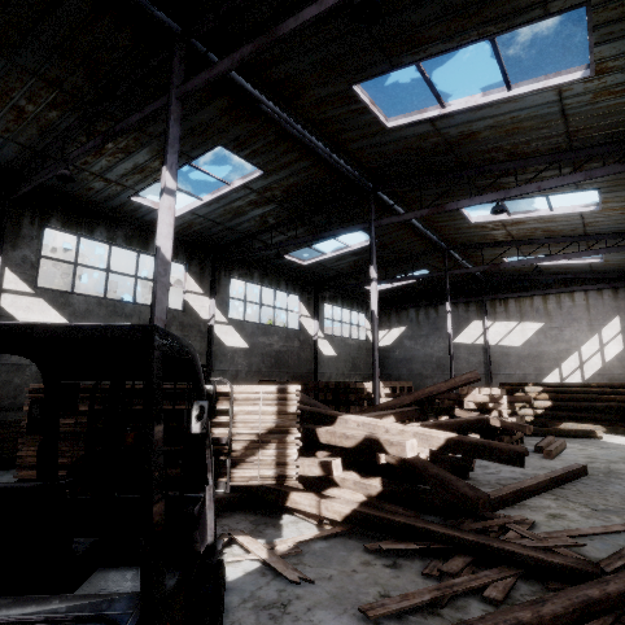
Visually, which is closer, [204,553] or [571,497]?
[204,553]

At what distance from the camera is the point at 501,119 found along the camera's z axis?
9788mm

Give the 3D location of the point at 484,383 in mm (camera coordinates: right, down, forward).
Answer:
(10836, 4411, 26312)

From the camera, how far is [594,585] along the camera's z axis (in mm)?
4022

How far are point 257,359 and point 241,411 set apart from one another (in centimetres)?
1641

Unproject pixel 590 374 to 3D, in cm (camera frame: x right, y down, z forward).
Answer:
(1546, 339, 2316)

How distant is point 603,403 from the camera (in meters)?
18.9

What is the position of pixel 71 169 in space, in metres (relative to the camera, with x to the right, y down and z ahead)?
(-7.03, -4.20, 11.99)

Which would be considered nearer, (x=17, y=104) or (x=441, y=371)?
(x=17, y=104)

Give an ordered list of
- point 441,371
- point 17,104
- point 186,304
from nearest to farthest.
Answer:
1. point 17,104
2. point 186,304
3. point 441,371

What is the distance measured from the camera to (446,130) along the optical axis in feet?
34.2

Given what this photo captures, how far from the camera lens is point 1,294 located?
39.4 feet

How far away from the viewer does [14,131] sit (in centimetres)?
1026

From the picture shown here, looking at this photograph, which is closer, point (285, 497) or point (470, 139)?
point (285, 497)

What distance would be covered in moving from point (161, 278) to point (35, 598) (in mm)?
5784

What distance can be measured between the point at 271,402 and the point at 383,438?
2487mm

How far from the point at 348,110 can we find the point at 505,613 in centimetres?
989

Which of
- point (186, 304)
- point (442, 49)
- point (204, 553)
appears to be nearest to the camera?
point (204, 553)

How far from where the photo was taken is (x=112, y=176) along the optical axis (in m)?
12.5

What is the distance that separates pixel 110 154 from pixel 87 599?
12.2 meters

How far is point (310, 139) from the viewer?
1128 centimetres

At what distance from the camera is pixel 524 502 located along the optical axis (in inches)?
295

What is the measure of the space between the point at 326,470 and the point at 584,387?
62.3 feet
